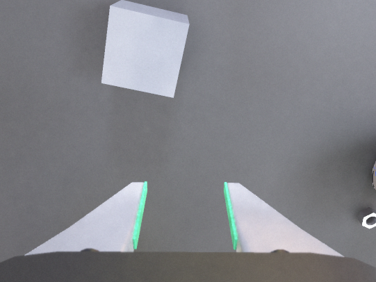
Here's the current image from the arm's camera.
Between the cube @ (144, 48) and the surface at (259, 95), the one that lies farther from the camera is the surface at (259, 95).
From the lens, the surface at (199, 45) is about 0.242 m away.
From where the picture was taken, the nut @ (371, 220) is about 0.313 m away.
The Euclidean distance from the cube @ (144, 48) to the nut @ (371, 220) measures 0.261 m.
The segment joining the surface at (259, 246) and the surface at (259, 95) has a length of 0.187 m.
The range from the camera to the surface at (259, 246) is 0.087 m.
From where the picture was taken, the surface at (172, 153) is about 0.280 m away.
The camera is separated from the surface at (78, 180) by 0.289 m.
